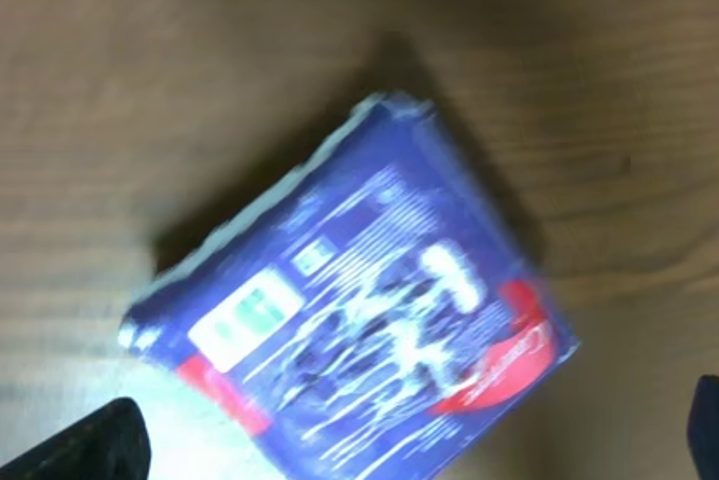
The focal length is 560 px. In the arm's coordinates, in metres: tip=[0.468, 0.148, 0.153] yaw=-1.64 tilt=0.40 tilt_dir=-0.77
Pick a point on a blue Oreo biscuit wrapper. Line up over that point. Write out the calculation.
Blue Oreo biscuit wrapper: pixel (357, 317)
Spot straight below the gripper: (327, 294)
Gap right in the picture ≈ 0.010 m
Gap up in the picture ≈ -0.008 m
Picture right, in the arm's axes = (cos(yaw), sin(yaw)) = (cos(-1.64), sin(-1.64)) = (-0.069, -0.998)
Picture up, in the arm's axes = (-sin(yaw), cos(yaw)) = (0.998, -0.069)
Move = gap right · picture right + gap up · picture up = 0.010 · (-0.069, -0.998) + (-0.008) · (0.998, -0.069) = (-0.009, -0.009) m
Target = tip + move = (0.468, 0.148) + (-0.009, -0.009) = (0.459, 0.139) m
Distance to move = √((-0.009)² + (-0.009)²) = 0.013 m
Lined up to begin with (within 0.02 m)? 0.013 < 0.02, so yes
